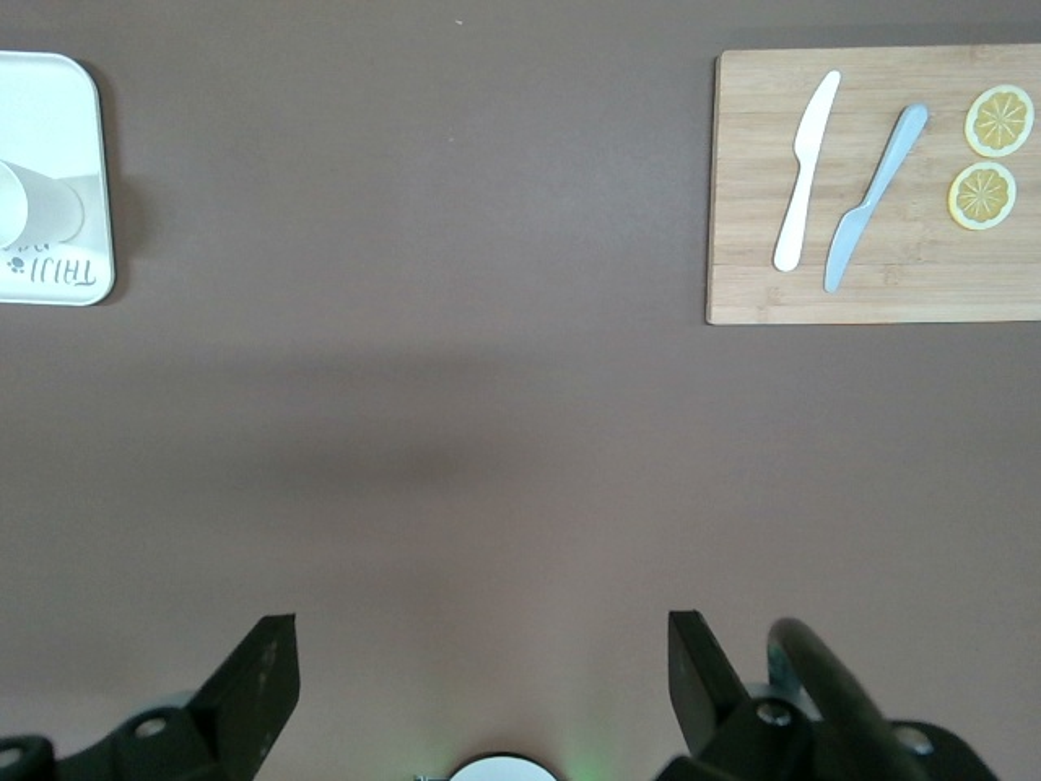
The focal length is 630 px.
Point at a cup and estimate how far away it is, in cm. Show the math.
Pixel: (33, 204)
Opposite edges: (41, 174), (41, 243)
Span in the image = 243 - 174 = 69 px
Real span: about 5.9 cm
Distance from the camera = focal length * real span / span in the image = 630 * 5.9 / 69 = 53.9 cm
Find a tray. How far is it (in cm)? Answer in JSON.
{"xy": [57, 98], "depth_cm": 56.3}
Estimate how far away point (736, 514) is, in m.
0.64
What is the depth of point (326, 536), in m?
0.65
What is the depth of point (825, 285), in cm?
58.6
